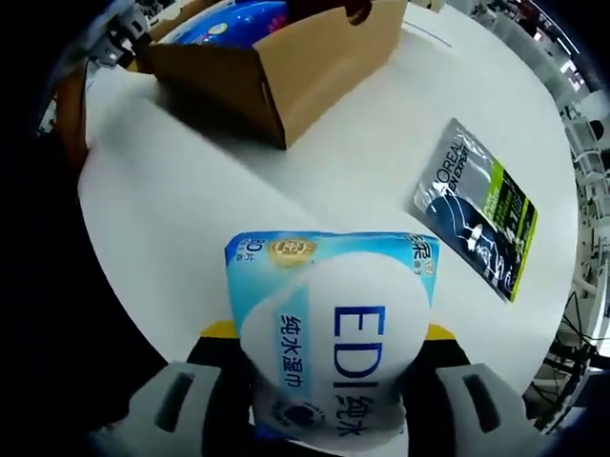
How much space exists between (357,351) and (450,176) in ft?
0.493

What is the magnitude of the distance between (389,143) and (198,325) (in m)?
0.215

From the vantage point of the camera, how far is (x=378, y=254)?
6.5 centimetres

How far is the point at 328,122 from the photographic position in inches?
5.67

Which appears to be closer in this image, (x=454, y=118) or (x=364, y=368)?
(x=364, y=368)

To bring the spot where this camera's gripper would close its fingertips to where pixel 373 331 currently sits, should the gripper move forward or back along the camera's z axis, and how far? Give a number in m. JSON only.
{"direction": "back", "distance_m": 0.066}

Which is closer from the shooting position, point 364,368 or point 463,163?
point 364,368

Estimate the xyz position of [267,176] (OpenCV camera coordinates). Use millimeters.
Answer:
(-37, -41, 140)

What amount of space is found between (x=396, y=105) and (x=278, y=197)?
5.28 inches

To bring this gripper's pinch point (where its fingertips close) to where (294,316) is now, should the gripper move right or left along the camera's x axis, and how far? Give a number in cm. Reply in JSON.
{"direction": "left", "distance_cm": 1.9}

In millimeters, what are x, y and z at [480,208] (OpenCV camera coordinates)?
(143, -21, 133)

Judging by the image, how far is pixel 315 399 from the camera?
6.2 cm

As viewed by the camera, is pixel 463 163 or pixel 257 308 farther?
pixel 463 163

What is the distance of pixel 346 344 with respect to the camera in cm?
6.2

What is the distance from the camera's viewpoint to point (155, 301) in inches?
5.22

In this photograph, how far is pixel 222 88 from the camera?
101 millimetres

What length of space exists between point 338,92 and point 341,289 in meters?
0.149

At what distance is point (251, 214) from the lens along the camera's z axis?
5.44 inches

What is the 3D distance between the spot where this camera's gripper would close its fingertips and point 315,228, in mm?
60

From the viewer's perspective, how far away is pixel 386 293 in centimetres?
6.2

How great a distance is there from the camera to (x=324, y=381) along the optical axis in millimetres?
62

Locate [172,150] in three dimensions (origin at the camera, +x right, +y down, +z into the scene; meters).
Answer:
(-0.141, -0.079, 0.145)

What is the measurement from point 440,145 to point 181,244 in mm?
236

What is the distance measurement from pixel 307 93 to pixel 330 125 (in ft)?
0.147

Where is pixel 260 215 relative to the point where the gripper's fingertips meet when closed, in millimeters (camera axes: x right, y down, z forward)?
(-52, -67, 10)
